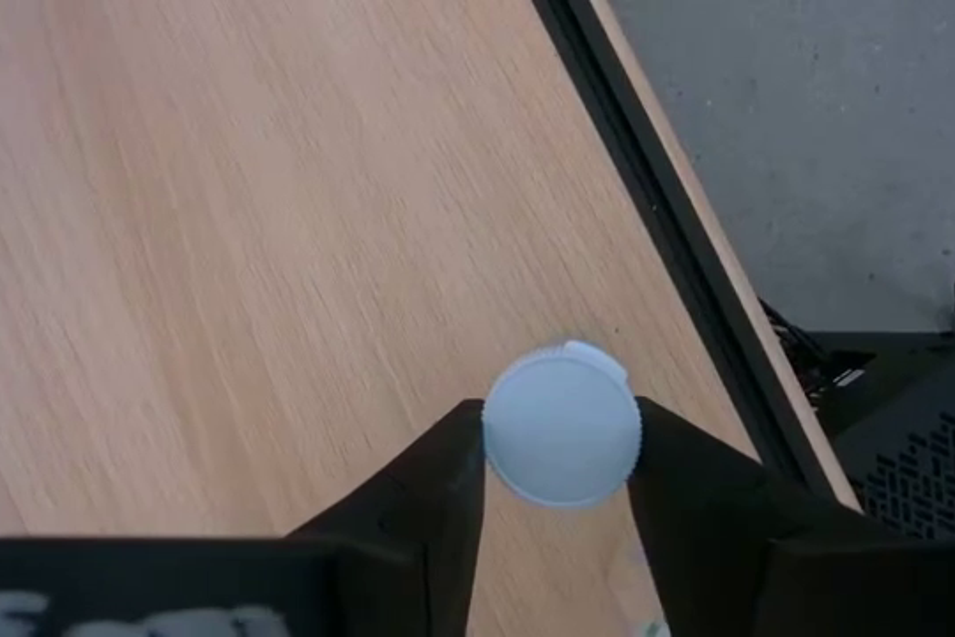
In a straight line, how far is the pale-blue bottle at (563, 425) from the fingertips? 0.019 metres from the fingertips.
